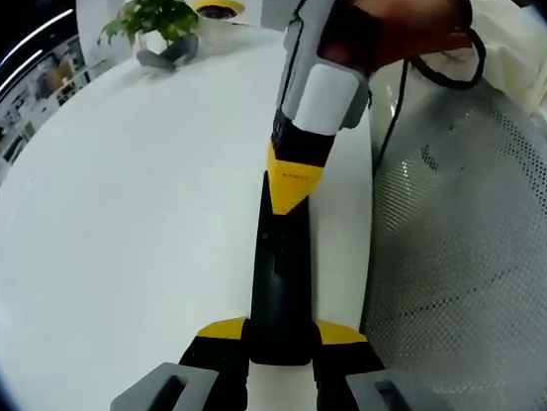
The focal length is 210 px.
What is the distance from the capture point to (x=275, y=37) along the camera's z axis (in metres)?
0.649

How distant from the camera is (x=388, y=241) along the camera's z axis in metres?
0.164

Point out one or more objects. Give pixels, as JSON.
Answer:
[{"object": "faceted grey pot", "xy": [169, 52]}, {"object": "yellow ring", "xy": [218, 8]}]

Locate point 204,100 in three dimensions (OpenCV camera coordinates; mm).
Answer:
(-111, -167, 290)

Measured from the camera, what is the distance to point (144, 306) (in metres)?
0.124

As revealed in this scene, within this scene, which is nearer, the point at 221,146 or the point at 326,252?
the point at 326,252

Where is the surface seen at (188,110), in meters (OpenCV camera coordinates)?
(-0.128, -0.143, 0.273)

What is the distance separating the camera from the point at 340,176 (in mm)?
201

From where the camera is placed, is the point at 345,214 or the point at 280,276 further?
the point at 345,214

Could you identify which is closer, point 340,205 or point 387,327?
point 387,327

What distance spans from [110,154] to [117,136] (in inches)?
1.78

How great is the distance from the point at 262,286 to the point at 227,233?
0.053 metres

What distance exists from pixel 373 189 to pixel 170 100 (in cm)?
34.2

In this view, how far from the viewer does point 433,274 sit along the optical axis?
0.116 m

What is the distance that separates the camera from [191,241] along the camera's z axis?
158 millimetres

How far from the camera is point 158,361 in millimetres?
101

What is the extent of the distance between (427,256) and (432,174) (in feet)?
0.251

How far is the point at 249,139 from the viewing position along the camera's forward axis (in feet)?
0.755
